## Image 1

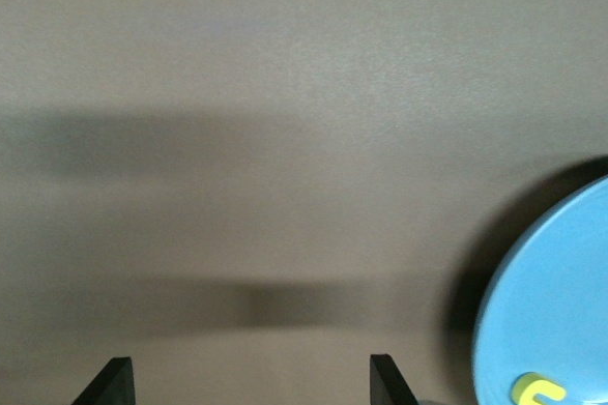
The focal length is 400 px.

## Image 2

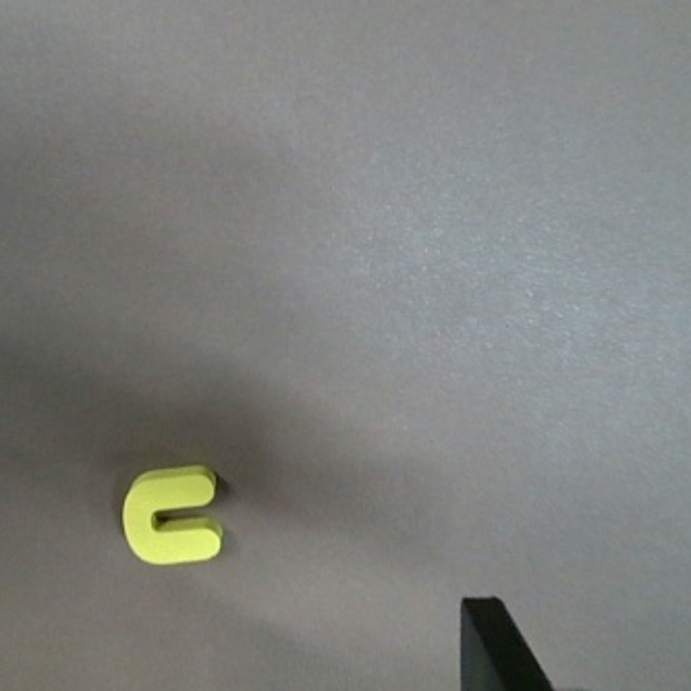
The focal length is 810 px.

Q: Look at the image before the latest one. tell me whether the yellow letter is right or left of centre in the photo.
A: right
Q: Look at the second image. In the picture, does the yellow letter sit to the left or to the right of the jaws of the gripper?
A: left
